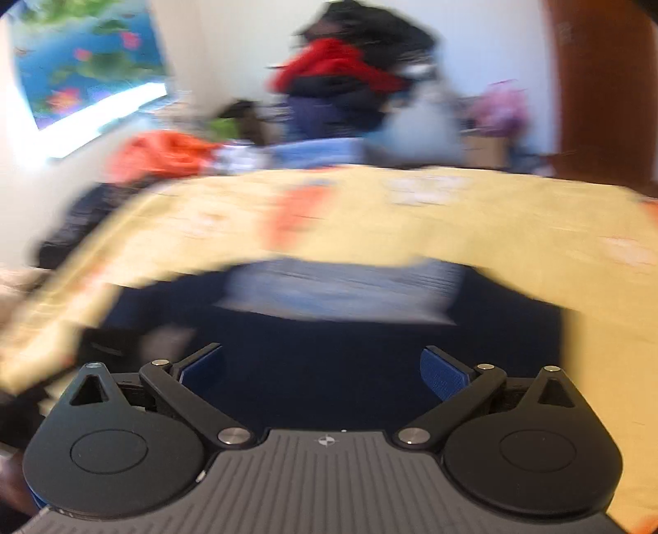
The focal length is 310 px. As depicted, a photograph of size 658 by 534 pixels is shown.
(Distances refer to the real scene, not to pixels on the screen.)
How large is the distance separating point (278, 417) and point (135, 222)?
0.56 m

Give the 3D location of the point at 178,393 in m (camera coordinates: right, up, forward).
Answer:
(-0.039, -0.031, 0.070)

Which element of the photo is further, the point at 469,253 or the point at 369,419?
the point at 469,253

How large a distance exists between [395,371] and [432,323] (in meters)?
0.06

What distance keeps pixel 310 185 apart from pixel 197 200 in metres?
0.24

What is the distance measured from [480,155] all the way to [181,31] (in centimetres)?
256.0

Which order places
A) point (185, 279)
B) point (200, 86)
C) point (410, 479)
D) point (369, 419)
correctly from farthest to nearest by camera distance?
point (200, 86) > point (185, 279) > point (369, 419) > point (410, 479)

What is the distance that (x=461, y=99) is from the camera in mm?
1368

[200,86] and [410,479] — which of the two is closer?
[410,479]

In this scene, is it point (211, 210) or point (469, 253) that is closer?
point (469, 253)

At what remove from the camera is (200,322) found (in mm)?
284

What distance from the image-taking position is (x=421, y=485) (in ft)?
0.14

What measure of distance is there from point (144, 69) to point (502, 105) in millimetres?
2479

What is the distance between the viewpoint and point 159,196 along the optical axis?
0.59m

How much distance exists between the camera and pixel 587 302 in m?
0.19

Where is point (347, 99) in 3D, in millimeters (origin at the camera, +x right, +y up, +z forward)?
(102, 823, 1266)

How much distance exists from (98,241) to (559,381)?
2.339ft

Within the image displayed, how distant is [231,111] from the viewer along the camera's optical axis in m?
2.16

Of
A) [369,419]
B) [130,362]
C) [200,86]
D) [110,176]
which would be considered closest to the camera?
[369,419]

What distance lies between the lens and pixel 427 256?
0.29 meters

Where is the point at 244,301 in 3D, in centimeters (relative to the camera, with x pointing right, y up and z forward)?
(-8.1, -2.6, 30.0)

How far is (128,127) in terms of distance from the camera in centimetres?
170.5

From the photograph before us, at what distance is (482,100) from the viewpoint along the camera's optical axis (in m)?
1.36
